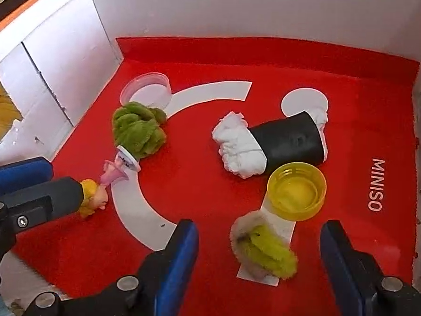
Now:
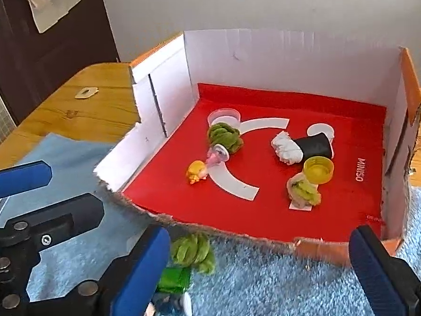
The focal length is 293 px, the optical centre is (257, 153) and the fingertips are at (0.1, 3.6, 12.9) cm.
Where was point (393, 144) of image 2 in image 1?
out of view
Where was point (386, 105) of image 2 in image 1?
[420, 57]
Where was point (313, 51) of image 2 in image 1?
out of view
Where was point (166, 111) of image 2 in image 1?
[64, 91]
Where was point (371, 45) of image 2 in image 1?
out of view
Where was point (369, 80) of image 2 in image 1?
[389, 13]
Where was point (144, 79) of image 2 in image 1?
[13, 51]
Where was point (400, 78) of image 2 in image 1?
out of view
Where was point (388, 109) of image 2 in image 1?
out of view
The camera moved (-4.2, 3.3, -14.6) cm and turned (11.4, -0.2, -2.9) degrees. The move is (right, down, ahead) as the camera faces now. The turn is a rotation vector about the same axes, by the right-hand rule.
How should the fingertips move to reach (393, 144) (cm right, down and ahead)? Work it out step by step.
Match in image 1: out of view, so can't triangulate
Depth ≈ 28.0 cm
Right of the camera ≈ 14.1 cm
Down from the camera ≈ -0.9 cm
Offset = (right, down, depth) - fingertips = (14.1, -0.9, 28.0) - (0.1, 3.6, 12.9) = (14.0, -4.5, 15.1) cm
Would closing now pinch that exact spot? no
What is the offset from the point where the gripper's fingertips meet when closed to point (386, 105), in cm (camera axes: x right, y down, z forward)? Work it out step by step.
Match in image 1: (420, 57)
Lens distortion: too large to triangulate
Depth ≈ 32.4 cm
Right of the camera ≈ 15.5 cm
Down from the camera ≈ -5.7 cm
Offset = (right, down, depth) - fingertips = (15.5, -5.7, 32.4) - (0.1, 3.6, 12.9) = (15.4, -9.3, 19.5) cm
Would closing now pinch that exact spot? no
